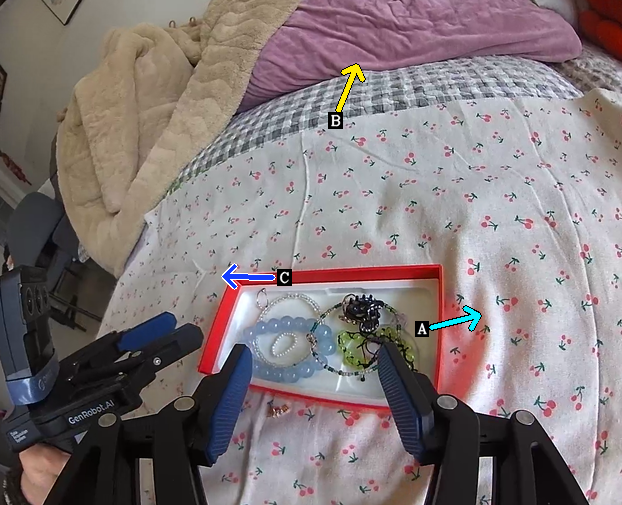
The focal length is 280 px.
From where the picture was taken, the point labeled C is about 12.6 in away.
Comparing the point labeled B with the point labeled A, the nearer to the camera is the point labeled A.
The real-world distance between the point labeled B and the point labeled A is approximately 19.4 in.
